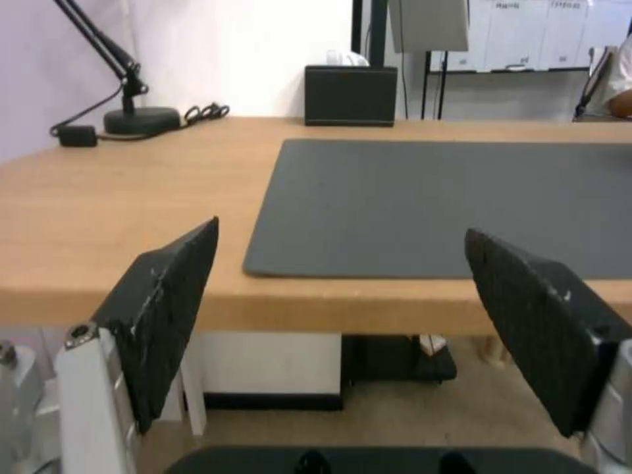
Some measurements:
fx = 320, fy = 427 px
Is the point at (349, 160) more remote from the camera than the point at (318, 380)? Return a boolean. false
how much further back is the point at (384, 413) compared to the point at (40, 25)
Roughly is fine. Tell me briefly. 38 cm more distance.
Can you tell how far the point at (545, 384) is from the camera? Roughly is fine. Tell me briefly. Around 9 cm.
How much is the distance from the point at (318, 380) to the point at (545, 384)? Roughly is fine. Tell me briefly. Close to 108 cm.
